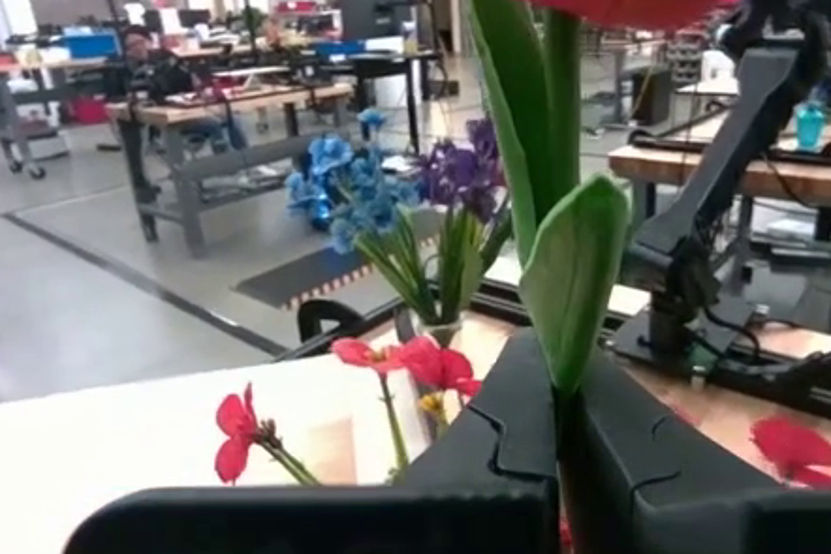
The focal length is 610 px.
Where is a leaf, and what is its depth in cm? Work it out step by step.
Pixel: (574, 273)
Opposite edges: (527, 267), (610, 293)
Size in the image = sqrt((610 - 527)^2 + (293 - 267)^2) = 87 px
Real size ≈ 1.3 cm
Distance from the camera = focal length * real size / size in the image = 610 * 1.3 / 87 = 9.1 cm
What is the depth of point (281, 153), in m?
3.770
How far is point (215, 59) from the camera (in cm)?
395.5
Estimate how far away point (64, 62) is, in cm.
451.7
